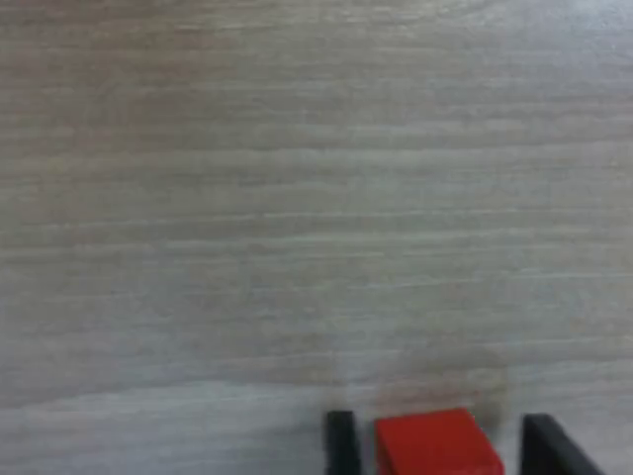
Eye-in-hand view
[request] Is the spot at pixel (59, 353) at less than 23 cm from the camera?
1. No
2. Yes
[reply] 2.
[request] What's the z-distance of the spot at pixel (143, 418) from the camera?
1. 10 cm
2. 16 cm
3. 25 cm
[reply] 2.
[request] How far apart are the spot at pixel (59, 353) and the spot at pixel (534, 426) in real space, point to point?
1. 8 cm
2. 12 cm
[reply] 2.
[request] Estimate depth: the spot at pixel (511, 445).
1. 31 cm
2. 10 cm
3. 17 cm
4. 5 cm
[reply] 3.
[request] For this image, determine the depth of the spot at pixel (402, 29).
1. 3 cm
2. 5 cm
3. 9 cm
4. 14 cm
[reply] 4.
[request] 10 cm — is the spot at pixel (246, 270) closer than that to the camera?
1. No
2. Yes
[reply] 1.
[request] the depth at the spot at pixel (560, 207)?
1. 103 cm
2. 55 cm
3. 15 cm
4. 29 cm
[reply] 3.
